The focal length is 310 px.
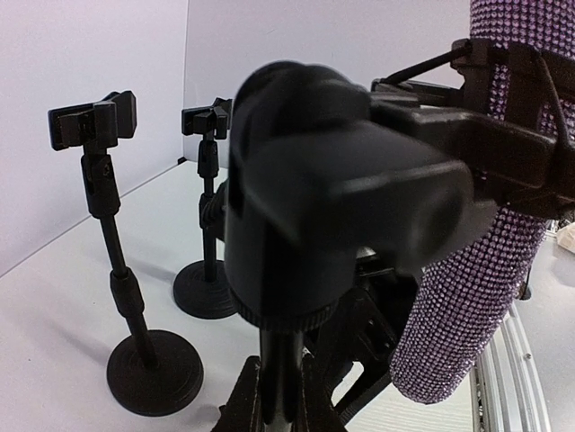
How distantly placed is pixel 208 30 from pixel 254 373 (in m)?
0.835

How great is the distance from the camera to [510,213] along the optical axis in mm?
72

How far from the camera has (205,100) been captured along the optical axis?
795 millimetres

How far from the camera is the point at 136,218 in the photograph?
559 mm

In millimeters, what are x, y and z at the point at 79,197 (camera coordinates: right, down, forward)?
(-415, -28, 544)

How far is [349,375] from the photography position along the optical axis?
31.9cm

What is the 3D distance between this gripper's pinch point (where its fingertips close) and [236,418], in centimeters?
3.6

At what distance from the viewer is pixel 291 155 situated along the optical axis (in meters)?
0.046

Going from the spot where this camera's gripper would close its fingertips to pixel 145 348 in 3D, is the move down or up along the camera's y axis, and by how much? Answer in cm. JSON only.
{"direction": "down", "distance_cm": 8.2}

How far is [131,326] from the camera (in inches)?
9.43

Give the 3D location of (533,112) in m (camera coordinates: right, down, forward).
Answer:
(0.071, -0.027, 0.062)

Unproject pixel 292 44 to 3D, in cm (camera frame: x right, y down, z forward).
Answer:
(3.3, -39.9, 66.3)

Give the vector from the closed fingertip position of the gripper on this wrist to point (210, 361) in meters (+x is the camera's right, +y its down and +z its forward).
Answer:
(-0.078, 0.119, 0.223)

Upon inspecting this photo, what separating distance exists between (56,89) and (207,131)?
0.380 metres

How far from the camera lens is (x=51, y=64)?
0.391 meters

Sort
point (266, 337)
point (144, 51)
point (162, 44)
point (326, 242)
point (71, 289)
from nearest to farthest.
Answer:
point (326, 242)
point (266, 337)
point (71, 289)
point (144, 51)
point (162, 44)

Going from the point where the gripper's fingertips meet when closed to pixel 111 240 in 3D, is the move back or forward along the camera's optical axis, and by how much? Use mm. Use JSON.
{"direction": "forward", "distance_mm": 105}

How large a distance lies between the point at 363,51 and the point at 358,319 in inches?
25.86

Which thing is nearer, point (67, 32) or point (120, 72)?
point (67, 32)

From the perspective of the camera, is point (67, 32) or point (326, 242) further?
point (67, 32)

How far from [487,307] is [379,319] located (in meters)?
0.063

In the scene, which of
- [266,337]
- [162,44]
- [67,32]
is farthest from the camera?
[162,44]

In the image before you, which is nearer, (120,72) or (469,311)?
(469,311)

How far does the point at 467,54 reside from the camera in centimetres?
8.0

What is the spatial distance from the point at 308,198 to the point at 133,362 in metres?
0.329

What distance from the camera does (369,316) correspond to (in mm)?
138

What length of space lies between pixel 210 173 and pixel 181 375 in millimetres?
220
